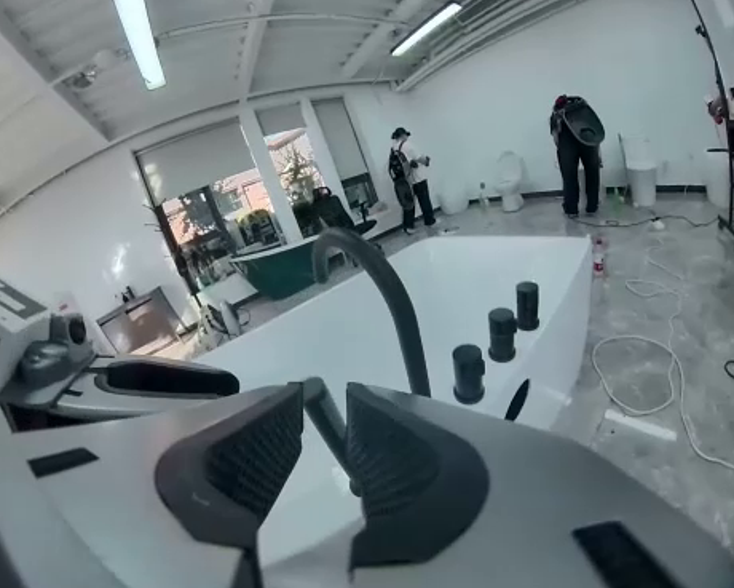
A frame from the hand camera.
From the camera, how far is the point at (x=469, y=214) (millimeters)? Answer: 3713 mm
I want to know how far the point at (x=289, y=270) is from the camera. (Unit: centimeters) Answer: 279.3 cm
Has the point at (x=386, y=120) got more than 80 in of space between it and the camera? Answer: yes
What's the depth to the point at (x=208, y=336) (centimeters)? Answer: 196.4 cm
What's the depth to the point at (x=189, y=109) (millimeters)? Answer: 2015 mm
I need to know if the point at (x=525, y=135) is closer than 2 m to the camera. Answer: no
